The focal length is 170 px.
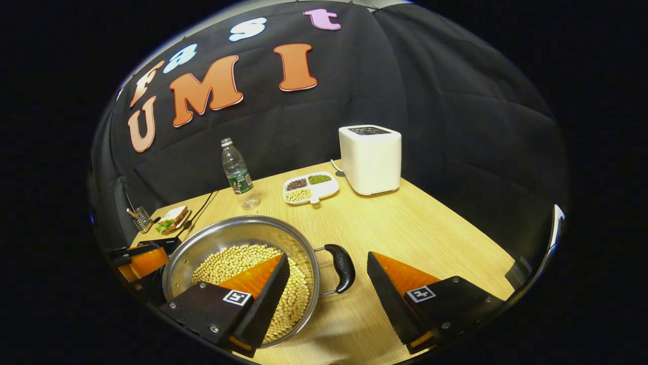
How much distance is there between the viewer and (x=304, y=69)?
519 mm

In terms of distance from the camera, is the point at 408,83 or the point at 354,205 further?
the point at 408,83

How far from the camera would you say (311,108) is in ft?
2.041

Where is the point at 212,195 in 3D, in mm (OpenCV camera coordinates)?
(-465, 45, 553)

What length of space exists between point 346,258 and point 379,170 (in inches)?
9.77

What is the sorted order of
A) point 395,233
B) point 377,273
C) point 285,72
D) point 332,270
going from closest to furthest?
1. point 377,273
2. point 332,270
3. point 395,233
4. point 285,72

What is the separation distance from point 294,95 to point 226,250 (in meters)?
0.662

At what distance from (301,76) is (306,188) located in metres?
0.545

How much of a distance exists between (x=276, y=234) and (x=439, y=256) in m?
0.270

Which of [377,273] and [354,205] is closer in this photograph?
[377,273]

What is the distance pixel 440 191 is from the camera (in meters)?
0.644

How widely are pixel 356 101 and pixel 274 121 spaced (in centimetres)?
38.6

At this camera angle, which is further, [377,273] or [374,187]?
[374,187]

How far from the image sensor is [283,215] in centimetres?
38.5

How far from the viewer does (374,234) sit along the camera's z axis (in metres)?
0.279

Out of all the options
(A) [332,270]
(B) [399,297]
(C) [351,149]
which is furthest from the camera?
(C) [351,149]

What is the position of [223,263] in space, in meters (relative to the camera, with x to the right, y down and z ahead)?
(-0.187, 0.160, 0.220)

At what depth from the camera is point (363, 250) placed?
251 mm

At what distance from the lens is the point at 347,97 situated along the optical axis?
632 millimetres

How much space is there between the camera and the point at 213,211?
441 millimetres

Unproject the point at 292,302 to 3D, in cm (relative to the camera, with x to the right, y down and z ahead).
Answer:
(-4.3, 17.2, 15.7)

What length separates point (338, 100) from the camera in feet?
2.075

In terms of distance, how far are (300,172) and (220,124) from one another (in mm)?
428
